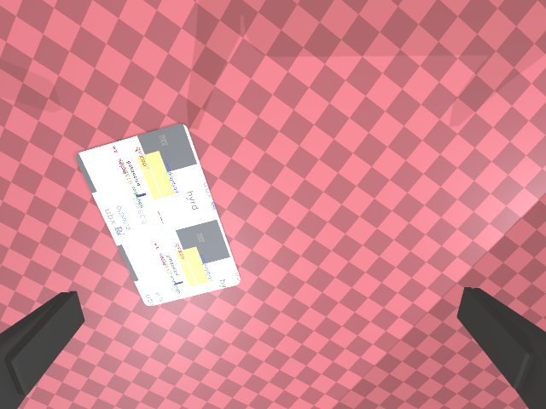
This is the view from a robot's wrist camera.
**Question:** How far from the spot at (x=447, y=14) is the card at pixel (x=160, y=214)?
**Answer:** Best guess: 15.3 centimetres.

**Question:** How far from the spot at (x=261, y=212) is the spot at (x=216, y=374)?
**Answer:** Best guess: 10.6 centimetres.

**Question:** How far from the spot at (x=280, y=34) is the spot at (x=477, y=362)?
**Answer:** Best guess: 21.0 centimetres.

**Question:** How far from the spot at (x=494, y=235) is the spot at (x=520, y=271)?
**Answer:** Best guess: 2.8 centimetres.

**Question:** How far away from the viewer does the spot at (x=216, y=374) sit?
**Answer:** The camera is 18.7 centimetres from the spot at (x=216, y=374).

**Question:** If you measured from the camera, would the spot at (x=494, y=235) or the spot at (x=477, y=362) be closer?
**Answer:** Looks like the spot at (x=494, y=235).

